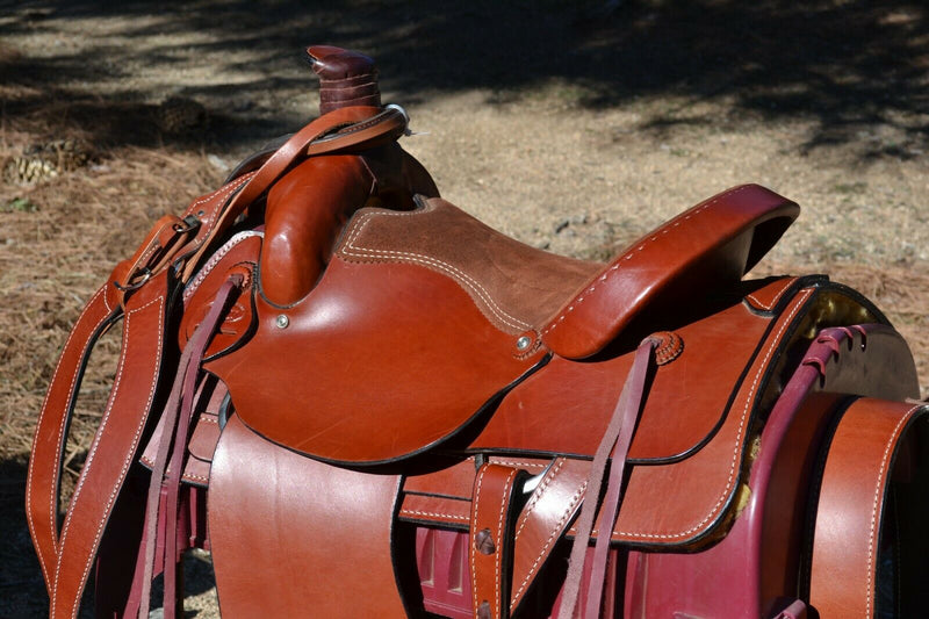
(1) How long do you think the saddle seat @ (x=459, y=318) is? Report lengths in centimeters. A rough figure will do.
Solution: 49 cm
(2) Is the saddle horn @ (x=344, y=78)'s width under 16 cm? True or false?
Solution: true
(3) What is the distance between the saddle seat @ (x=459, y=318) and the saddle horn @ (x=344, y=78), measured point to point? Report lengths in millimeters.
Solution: 290 mm
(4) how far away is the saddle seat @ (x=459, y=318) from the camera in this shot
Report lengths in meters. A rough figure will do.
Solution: 1.27 m
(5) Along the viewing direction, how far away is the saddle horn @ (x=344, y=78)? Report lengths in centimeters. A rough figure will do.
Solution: 142 cm
